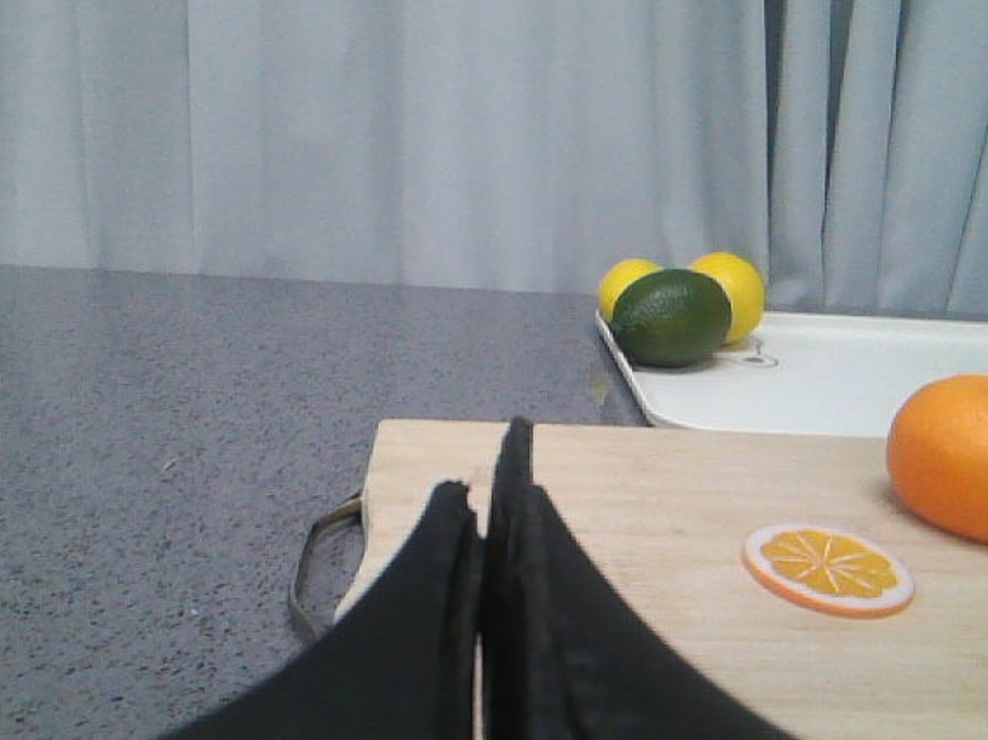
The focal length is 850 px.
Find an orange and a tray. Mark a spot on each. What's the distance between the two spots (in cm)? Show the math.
Orange: at (969, 442), depth ≈ 33.1 cm
Tray: at (811, 372), depth ≈ 58.5 cm
Gap in the image plane ≈ 3.9 cm
Depth gap = 58.5 - 33.1 = 25.4 cm
Straight-line distance = √(gap in the image plane² + depth gap²) = √(3.9² + 25.4²) = 25.7 cm
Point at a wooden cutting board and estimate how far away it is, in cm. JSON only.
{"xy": [931, 697], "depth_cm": 24.8}
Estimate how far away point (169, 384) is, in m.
0.498
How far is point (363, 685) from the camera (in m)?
0.069
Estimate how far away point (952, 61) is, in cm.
75.2
